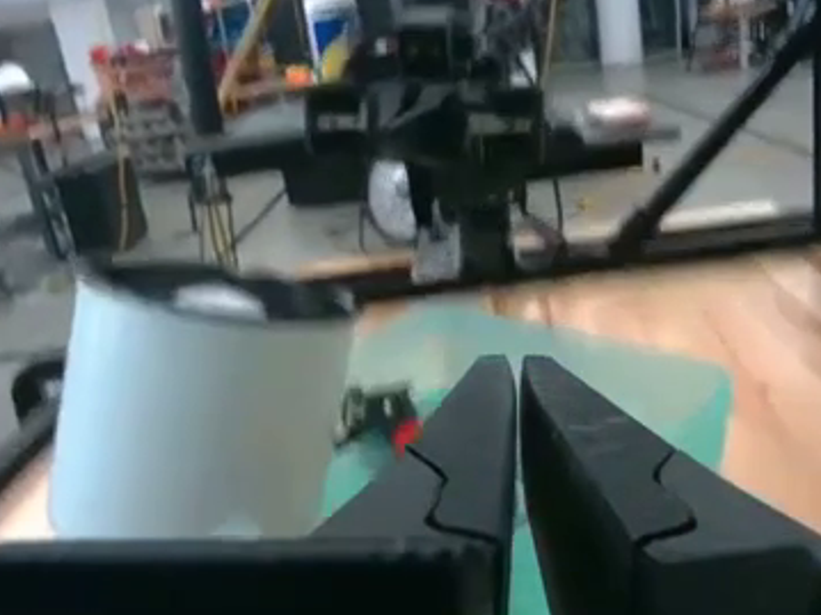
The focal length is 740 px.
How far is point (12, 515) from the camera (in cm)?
50.1
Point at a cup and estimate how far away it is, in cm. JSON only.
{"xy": [209, 346], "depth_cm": 24.3}
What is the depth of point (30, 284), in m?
3.463
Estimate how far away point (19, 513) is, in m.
0.502
